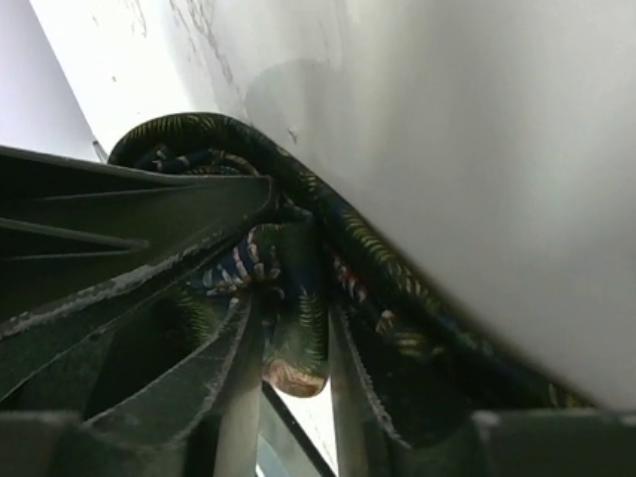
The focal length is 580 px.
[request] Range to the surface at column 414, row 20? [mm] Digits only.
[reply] 77
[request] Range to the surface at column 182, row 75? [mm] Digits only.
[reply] 193
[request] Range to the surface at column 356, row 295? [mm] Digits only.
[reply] 125
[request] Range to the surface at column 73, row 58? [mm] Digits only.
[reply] 452
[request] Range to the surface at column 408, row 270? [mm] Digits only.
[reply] 112
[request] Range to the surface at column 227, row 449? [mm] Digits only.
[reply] 93
